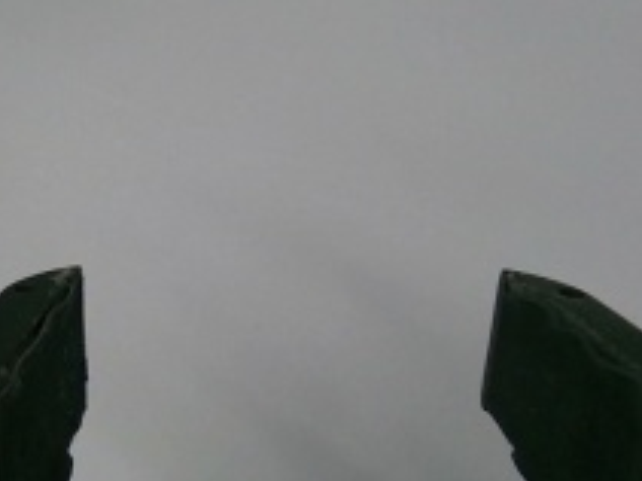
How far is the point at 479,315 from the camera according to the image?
0.680 ft

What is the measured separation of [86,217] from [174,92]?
0.073 meters

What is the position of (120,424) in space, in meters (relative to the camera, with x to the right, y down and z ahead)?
(-0.062, 0.057, 0.197)

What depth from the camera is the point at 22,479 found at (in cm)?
6.9

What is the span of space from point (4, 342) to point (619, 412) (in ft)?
0.226

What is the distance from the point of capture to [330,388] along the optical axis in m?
0.198

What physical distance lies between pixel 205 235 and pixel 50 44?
6.40 inches

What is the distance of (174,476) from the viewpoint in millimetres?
187

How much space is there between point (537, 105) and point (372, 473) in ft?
0.487

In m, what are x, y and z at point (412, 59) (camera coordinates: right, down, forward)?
(0.036, -0.073, 0.280)

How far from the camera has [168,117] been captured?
0.913 feet

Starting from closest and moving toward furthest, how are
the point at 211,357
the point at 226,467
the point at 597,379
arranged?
1. the point at 597,379
2. the point at 226,467
3. the point at 211,357

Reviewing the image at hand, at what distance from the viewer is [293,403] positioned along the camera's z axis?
19.6 centimetres

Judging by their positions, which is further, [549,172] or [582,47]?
[582,47]

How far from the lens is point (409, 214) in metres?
0.233

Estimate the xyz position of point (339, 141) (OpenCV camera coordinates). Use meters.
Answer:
(0.006, -0.037, 0.257)

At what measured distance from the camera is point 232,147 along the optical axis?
0.863 ft

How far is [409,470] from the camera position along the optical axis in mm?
182

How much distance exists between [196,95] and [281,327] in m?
0.123

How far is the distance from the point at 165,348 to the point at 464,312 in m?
0.094

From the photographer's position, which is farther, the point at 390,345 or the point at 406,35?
the point at 406,35

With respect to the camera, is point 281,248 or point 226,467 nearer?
point 226,467

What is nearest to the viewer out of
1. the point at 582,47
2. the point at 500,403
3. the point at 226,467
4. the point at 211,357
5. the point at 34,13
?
the point at 500,403
